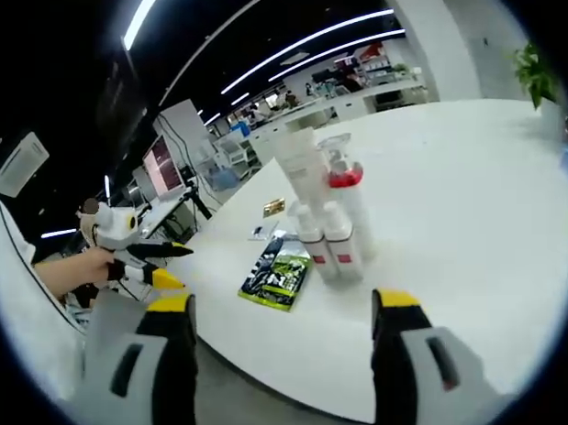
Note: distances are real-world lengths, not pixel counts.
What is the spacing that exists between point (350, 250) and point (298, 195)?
9.4cm

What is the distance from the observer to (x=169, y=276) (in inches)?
9.27

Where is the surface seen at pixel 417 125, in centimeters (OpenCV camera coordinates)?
(47.9, -30.8, 51.6)

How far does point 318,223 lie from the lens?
7.86 inches

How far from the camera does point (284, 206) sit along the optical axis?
0.49 m

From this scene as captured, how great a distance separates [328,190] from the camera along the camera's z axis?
0.700 feet

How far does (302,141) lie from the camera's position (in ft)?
0.66

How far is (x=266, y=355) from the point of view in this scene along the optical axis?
0.622 feet

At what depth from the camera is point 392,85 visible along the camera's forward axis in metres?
1.98

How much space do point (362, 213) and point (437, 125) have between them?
1.895 ft

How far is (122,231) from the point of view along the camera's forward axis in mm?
228

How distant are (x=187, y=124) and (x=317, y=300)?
16.248 ft

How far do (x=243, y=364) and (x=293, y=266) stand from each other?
6.75 inches

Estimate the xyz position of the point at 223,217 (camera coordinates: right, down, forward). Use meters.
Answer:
(-0.204, 0.017, 0.627)

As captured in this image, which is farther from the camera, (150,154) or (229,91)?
(229,91)

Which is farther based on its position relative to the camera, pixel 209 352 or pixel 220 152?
pixel 220 152

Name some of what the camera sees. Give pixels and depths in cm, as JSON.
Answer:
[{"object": "pump bottle", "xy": [344, 190], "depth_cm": 19.8}, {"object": "tall tube", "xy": [301, 166], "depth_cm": 21.6}]

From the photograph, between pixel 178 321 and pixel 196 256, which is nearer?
pixel 178 321
